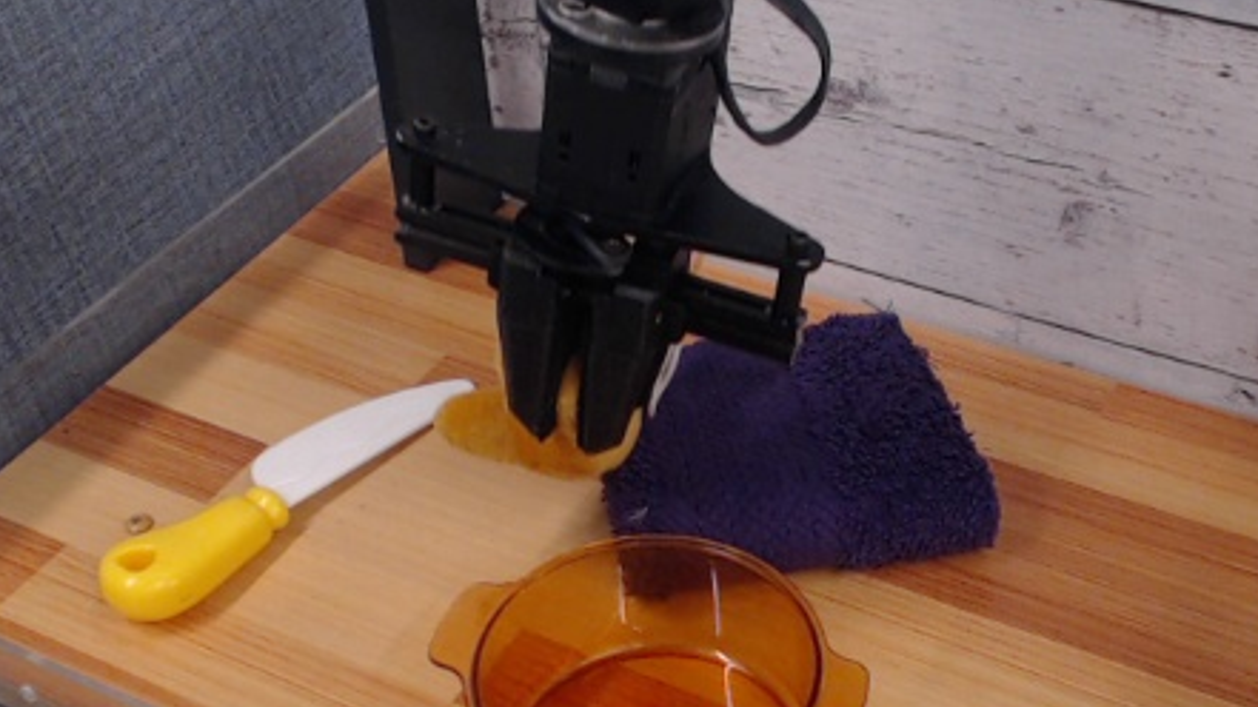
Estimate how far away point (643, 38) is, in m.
0.350
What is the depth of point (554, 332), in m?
0.415
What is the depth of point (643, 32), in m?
0.352
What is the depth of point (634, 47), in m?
0.349
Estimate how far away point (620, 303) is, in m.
0.394
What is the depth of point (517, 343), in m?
0.409
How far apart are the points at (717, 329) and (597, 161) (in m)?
0.049
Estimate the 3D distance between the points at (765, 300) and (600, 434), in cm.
5.3
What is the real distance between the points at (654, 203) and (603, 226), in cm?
1.3
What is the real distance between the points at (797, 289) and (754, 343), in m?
0.017
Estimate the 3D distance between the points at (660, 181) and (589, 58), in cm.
3.0
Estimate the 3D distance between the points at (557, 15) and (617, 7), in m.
0.012
